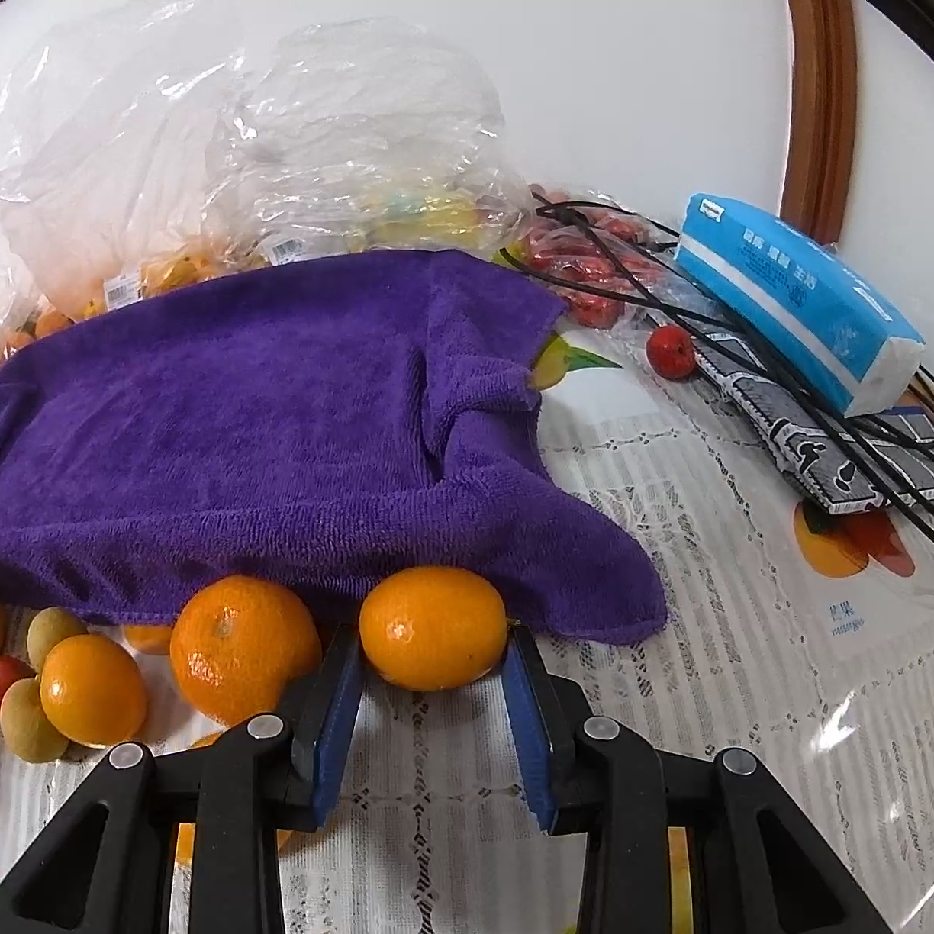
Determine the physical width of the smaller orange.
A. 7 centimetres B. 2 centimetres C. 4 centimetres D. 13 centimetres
C. 4 centimetres
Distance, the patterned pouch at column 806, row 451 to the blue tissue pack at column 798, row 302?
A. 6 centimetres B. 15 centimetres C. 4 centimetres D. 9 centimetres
D. 9 centimetres
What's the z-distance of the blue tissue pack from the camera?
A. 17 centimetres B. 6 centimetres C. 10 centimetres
A. 17 centimetres
